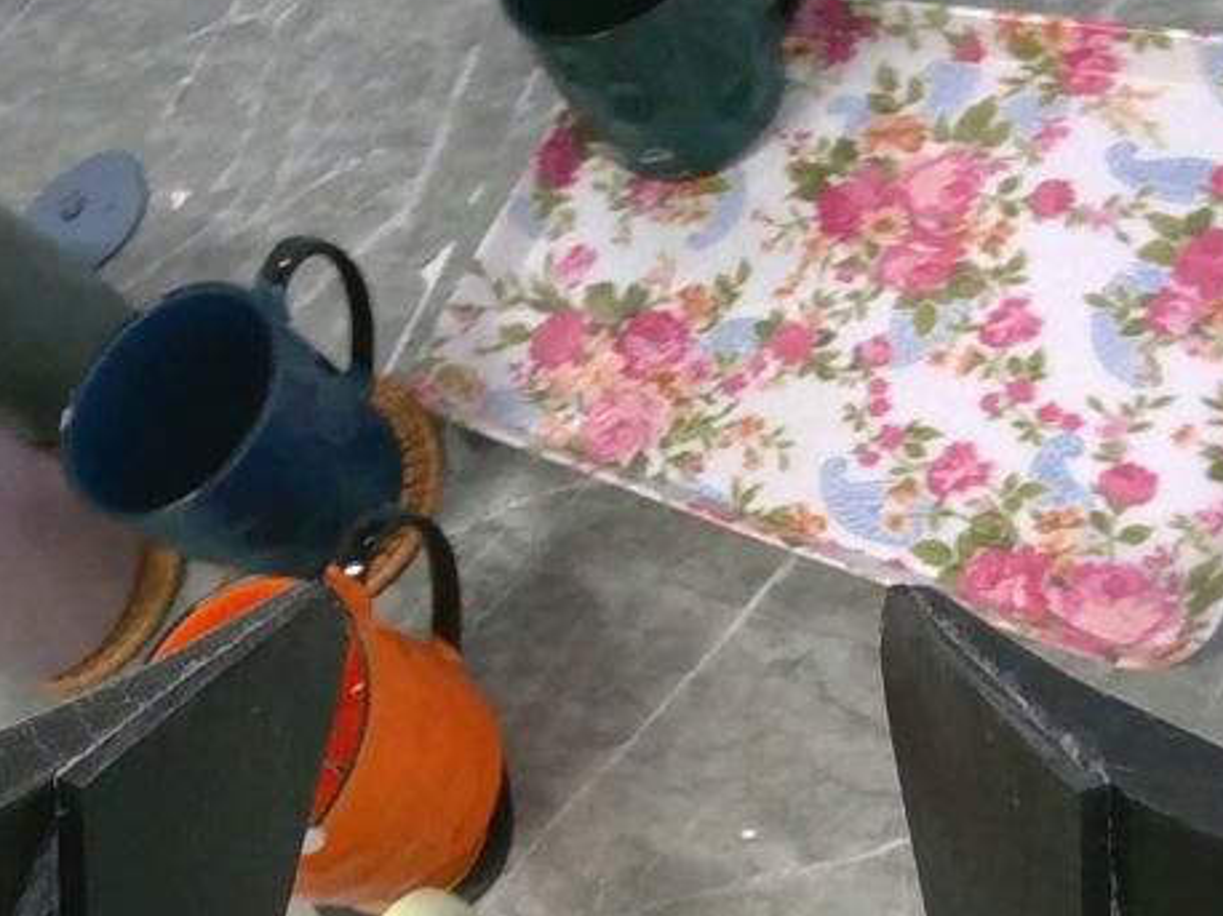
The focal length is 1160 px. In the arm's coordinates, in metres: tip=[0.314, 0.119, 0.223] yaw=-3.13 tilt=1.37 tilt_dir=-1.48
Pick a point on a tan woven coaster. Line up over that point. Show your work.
Tan woven coaster: pixel (396, 401)
Going straight down, the gripper lands at: (918, 862)
Error right in the picture: about -0.186 m
Error up in the picture: about 0.184 m
Picture right, in the arm's axes = (cos(yaw), sin(yaw)) = (cos(-3.13), sin(-3.13)) = (-1.000, -0.012)
Picture up, in the arm's axes = (-sin(yaw), cos(yaw)) = (0.012, -1.000)
Move = error right * picture right + error up * picture up = -0.186 * (-1.000, -0.012) + 0.184 * (0.012, -1.000) = (0.188, -0.182) m
Goal = tip + move = (0.314, 0.119) + (0.188, -0.182) = (0.502, -0.063) m
Distance to move = sqrt(0.188^2 + (-0.182)^2) = 0.262 m
Lined up to begin with (within 0.02 m)? 0.262 >= 0.02, so no
